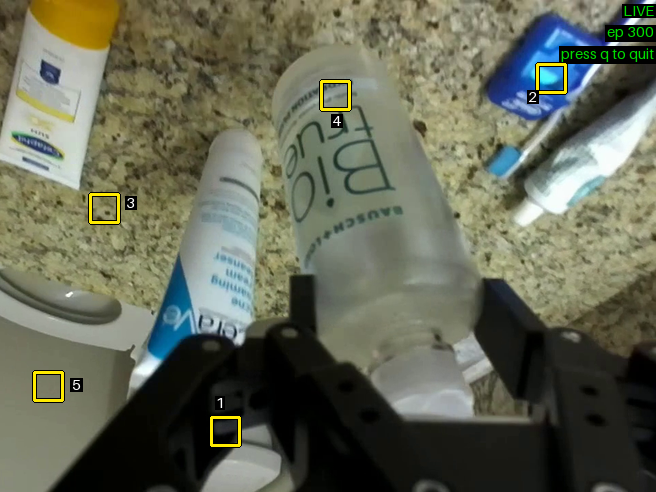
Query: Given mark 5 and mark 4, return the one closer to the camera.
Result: mark 4
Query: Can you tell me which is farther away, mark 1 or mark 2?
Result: My answer is mark 2.
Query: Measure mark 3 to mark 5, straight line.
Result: Best guess: 122.2 cm.
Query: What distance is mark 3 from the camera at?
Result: Roughly 40.5 cm from the viewpoint.
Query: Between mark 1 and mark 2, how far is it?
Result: Looks like 29.2 cm.
